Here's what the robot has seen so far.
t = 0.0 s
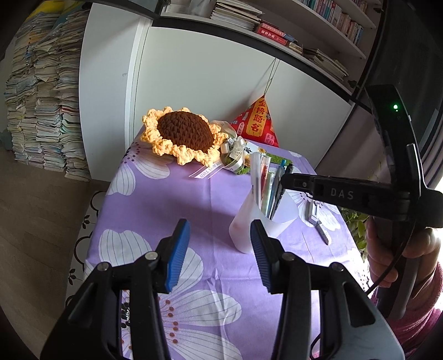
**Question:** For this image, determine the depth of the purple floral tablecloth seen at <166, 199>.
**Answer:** ~28.5cm

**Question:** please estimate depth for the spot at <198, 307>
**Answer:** ~17.2cm

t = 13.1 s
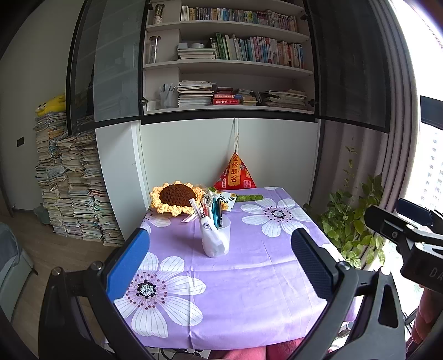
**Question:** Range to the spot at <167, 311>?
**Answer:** ~25.6cm

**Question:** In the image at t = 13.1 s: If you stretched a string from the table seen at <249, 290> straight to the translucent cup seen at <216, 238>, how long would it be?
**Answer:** ~14.6cm

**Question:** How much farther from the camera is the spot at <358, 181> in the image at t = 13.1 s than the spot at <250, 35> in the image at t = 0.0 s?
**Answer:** 21.0cm

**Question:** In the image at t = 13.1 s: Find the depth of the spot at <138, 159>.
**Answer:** ~82.2cm

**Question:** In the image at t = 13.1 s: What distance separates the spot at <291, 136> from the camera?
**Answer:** ~92.0cm

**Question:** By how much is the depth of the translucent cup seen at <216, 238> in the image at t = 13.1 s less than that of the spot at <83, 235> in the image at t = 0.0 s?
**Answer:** 20.1cm

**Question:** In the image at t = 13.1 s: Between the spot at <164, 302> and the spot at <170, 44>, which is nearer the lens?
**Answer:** the spot at <164, 302>

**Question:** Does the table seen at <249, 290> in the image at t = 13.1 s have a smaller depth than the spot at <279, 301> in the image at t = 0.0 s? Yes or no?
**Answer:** no

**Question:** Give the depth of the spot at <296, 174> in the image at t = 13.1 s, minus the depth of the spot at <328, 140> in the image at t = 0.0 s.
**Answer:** 17.9cm

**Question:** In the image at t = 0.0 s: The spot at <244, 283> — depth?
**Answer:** ~21.5cm

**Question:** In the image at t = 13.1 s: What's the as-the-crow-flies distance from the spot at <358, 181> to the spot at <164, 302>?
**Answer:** ~95.7cm

